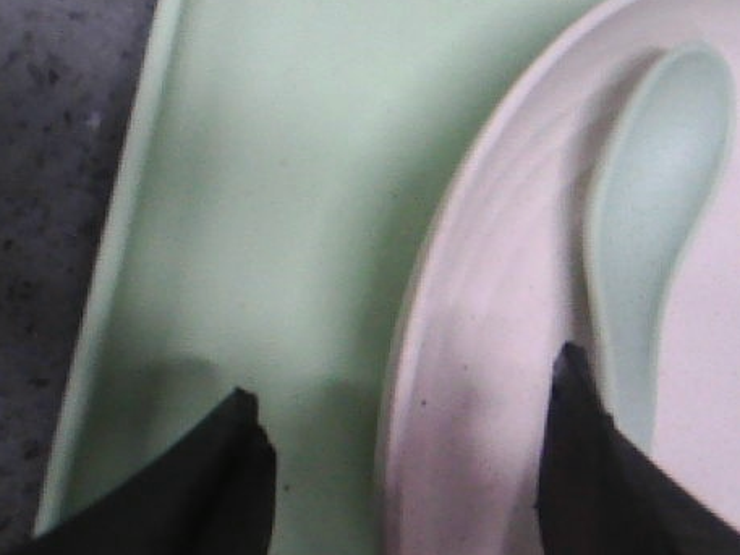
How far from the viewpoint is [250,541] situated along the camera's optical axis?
0.364 feet

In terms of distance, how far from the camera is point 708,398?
0.188 metres

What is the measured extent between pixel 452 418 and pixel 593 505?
0.052 meters

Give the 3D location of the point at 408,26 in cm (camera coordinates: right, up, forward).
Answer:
(0.8, 5.0, 15.9)

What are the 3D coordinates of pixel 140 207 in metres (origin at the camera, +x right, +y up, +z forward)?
(-0.035, 0.011, 0.125)

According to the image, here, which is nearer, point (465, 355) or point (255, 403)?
point (255, 403)

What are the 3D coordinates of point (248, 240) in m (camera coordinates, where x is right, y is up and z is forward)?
(-0.021, 0.006, 0.139)

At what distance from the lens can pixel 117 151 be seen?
0.435 feet

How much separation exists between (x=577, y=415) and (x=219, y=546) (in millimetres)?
51

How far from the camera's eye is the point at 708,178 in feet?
0.566

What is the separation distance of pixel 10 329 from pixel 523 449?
0.315 feet

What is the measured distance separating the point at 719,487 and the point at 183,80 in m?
0.152

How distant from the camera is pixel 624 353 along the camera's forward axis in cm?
15.9

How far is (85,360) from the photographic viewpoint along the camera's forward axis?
11.8cm

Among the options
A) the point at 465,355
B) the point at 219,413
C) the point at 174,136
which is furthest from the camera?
the point at 465,355

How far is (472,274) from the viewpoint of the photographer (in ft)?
0.519

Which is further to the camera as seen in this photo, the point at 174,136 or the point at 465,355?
the point at 465,355

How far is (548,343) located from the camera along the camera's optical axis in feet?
0.546

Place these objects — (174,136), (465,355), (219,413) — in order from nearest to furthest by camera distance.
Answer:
1. (219,413)
2. (174,136)
3. (465,355)

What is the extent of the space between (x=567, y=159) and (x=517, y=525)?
0.075 m

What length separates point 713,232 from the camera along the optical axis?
19.4 cm

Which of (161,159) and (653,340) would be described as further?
(653,340)

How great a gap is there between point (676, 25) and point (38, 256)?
129mm
